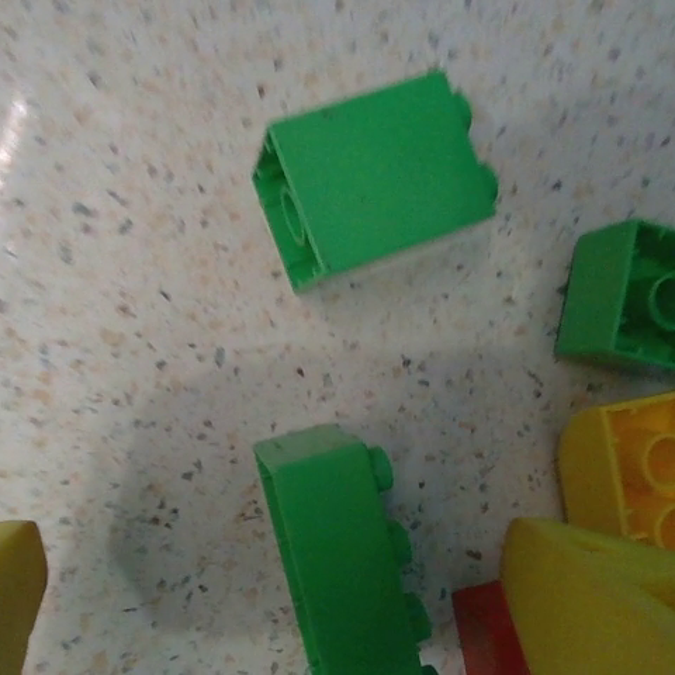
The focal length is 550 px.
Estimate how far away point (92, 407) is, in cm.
12.8
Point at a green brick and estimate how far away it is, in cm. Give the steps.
Position in the image: (637, 303)
Edge pixels: (632, 365), (651, 222)
Apparent size = √((651 - 632)² + (365 - 222)²) = 144 px
True size ≈ 3.3 cm
Distance = focal length · true size / apparent size = 550 · 3.3 / 144 = 12.6 cm
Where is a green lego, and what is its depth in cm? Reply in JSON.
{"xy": [366, 176], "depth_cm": 10.7}
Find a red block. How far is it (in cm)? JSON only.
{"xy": [491, 647], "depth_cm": 12.4}
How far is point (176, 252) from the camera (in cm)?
13.1
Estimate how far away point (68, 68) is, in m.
0.129
